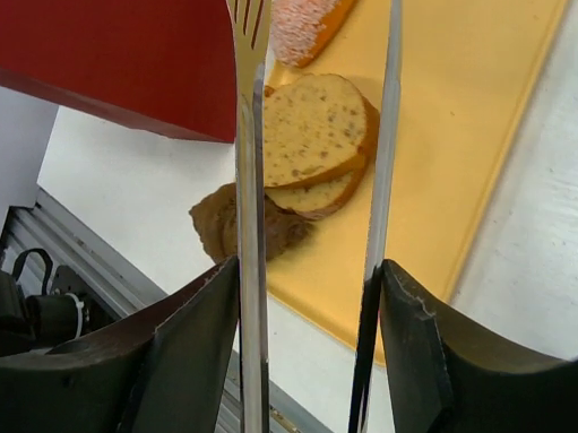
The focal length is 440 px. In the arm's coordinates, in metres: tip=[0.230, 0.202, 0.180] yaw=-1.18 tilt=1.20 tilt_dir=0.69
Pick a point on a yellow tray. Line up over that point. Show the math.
Yellow tray: at (484, 3)
Spot straight below the gripper: (309, 269)
Error right in the image: about 0.024 m
Error up in the image: about 0.189 m
Image right, in the arm's axes = (cos(yaw), sin(yaw)) = (cos(-1.18), sin(-1.18)) = (0.381, -0.925)
Image up, in the arm's axes = (-sin(yaw), cos(yaw)) = (0.925, 0.381)
Move = error right * image right + error up * image up = 0.024 * (0.381, -0.925) + 0.189 * (0.925, 0.381) = (0.184, 0.050) m
Goal = tip + move = (0.230, 0.202) + (0.184, 0.050) = (0.414, 0.252) m
Length of the move = sqrt(0.184^2 + 0.050^2) = 0.191 m
Lined up before the move (within 0.02 m)? 0.191 >= 0.02, so no
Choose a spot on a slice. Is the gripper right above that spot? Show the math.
Slice: at (317, 137)
Spot straight below the gripper: (309, 269)
Error right in the image: about -0.082 m
Error up in the image: about 0.104 m
Image right, in the arm's axes = (cos(yaw), sin(yaw)) = (cos(-1.18), sin(-1.18)) = (0.381, -0.925)
Image up, in the arm's axes = (-sin(yaw), cos(yaw)) = (0.925, 0.381)
Move = error right * image right + error up * image up = -0.082 * (0.381, -0.925) + 0.104 * (0.925, 0.381) = (0.065, 0.115) m
Goal = tip + move = (0.230, 0.202) + (0.065, 0.115) = (0.295, 0.317) m
Length of the move = sqrt(0.065^2 + 0.115^2) = 0.132 m
Lined up (within 0.02 m)? 0.132 >= 0.02, so no
